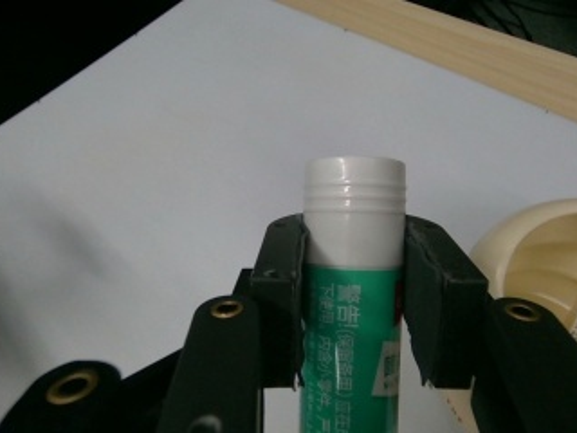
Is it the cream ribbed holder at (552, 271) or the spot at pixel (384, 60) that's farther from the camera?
The spot at pixel (384, 60).
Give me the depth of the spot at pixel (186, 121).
Somewhere near 35.6 cm.
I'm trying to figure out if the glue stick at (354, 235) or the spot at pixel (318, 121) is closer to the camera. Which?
The glue stick at (354, 235).
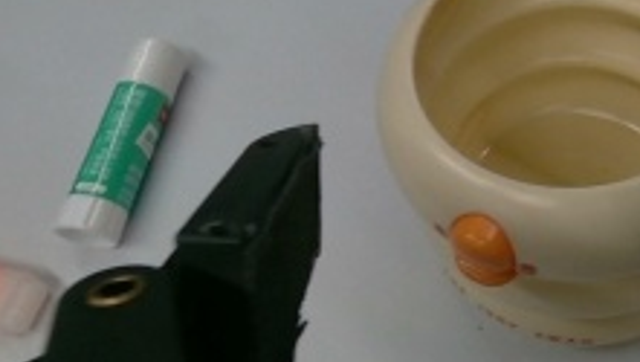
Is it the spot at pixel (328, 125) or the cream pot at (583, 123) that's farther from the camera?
The spot at pixel (328, 125).
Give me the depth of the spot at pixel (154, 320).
Somewhere near 6.6 cm.
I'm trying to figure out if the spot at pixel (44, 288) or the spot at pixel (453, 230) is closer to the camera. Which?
The spot at pixel (453, 230).
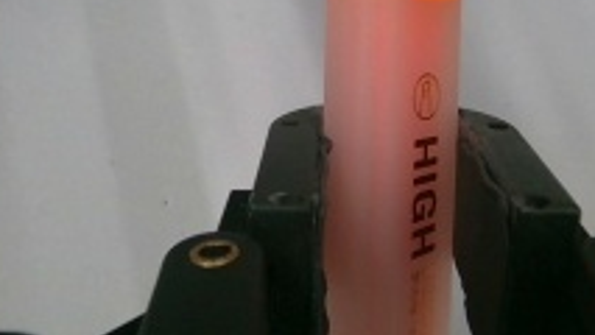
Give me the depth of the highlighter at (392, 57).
Somewhere near 7.7 cm.
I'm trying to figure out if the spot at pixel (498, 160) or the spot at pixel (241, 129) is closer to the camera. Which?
The spot at pixel (498, 160).
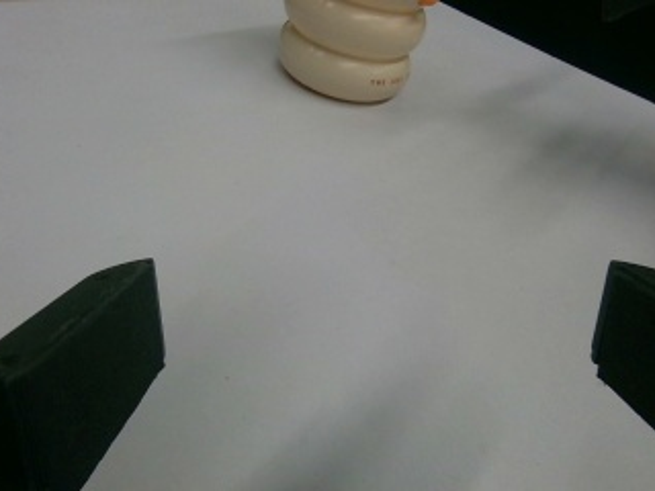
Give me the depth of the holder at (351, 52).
Somewhere near 29.8 cm.
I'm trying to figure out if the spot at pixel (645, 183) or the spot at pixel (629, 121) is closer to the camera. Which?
The spot at pixel (645, 183).
